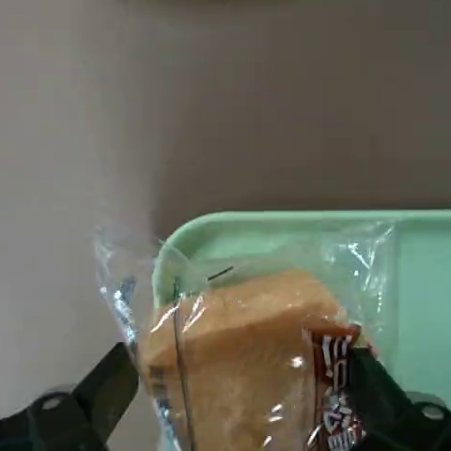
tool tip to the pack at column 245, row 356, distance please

approx. 0.029 meters

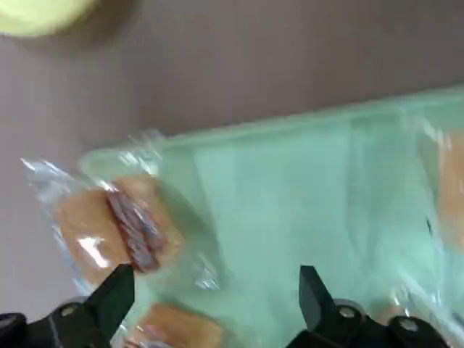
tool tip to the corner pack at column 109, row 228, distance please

approx. 0.097 meters

